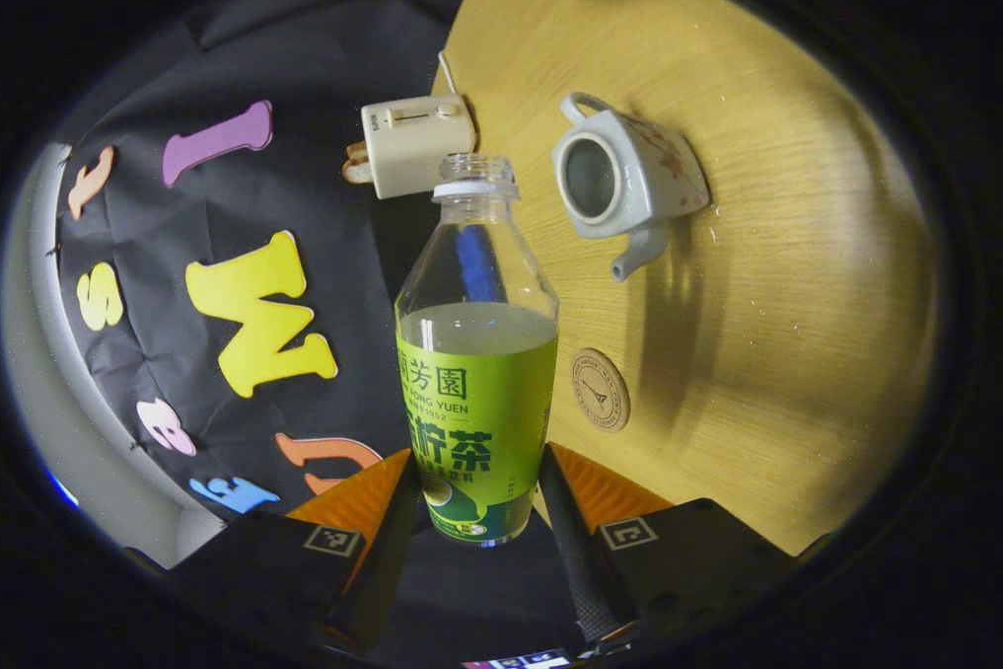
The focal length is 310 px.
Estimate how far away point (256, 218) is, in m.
0.538
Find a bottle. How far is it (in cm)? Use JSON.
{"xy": [476, 353], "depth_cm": 9.2}
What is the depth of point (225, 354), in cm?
56.1
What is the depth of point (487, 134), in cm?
35.3
